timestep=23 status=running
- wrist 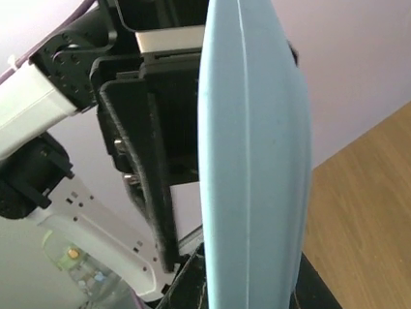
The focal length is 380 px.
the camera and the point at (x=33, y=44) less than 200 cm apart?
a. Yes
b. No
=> a
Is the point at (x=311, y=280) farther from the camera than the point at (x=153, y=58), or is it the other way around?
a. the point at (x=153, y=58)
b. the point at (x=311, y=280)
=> a
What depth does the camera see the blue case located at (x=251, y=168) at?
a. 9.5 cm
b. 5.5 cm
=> b
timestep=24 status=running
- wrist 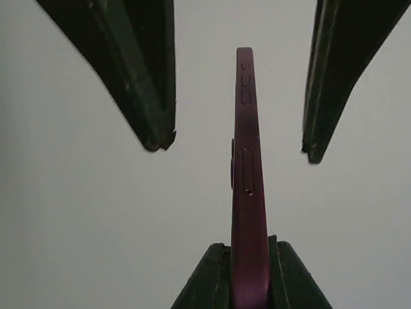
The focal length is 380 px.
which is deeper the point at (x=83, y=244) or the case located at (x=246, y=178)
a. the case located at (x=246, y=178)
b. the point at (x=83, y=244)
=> b
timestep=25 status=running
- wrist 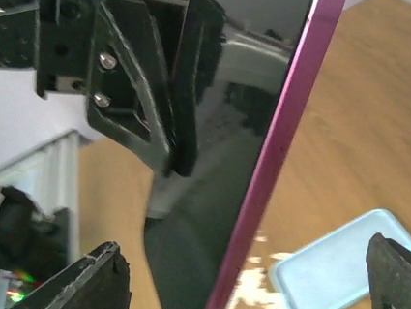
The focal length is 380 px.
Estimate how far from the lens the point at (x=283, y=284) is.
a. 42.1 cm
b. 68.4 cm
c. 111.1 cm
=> a
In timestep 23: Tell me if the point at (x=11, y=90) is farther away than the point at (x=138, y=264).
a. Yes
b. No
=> b
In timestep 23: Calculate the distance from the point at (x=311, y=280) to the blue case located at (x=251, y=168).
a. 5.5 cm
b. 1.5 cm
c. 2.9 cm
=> c
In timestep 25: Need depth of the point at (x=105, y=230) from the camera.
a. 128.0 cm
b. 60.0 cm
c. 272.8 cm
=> b
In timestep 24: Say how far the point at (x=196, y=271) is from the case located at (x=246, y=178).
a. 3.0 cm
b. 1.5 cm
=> a
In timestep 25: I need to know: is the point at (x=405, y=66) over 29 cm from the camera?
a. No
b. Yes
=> b
